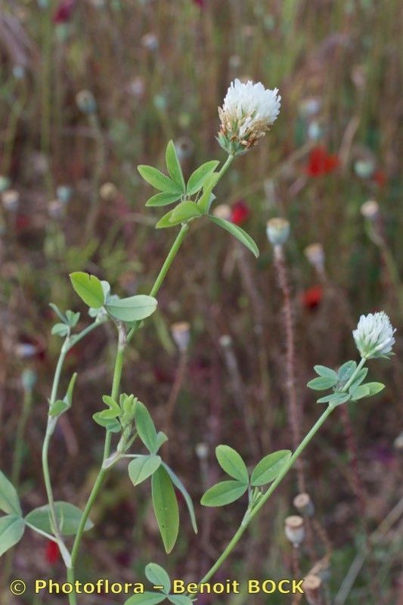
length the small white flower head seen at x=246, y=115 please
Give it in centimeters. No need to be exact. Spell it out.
two centimetres
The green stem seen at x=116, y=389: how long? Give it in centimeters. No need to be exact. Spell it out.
fifteen centimetres
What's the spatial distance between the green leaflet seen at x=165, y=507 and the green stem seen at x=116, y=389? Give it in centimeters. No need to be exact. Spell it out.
four centimetres
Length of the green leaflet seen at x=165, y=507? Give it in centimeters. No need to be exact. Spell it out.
three centimetres
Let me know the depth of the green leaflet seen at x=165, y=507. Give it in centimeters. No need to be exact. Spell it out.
thirty-six centimetres
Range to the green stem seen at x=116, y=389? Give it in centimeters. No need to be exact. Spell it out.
thirty-five centimetres
